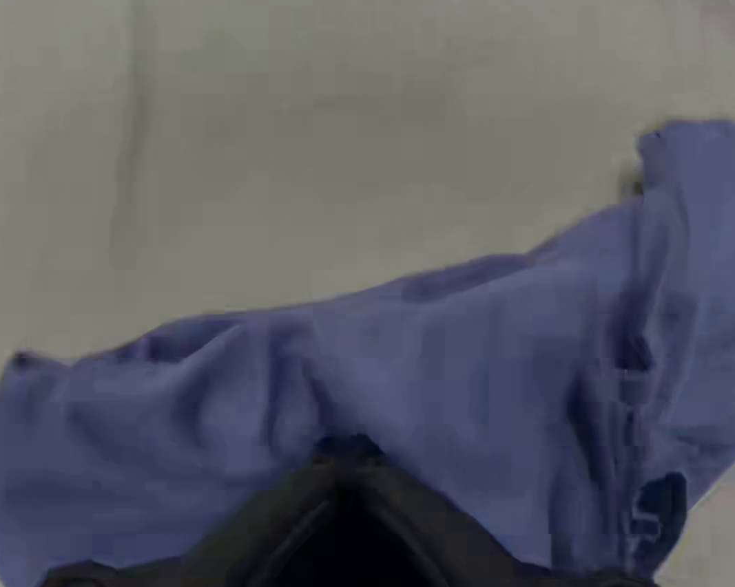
- quick q: the point at (605, 30) under 0.08 m from the cam?
- No
- The point at (511, 440) is how far from the camera?
- 0.142 m
- closer to camera: the point at (85, 4) or the point at (252, 270)?
- The point at (252, 270)
- How far off is the point at (635, 313) from whoever took this picture?
- 0.154 m
- At what distance from the camera does the point at (60, 241) appear?
- 0.146 m
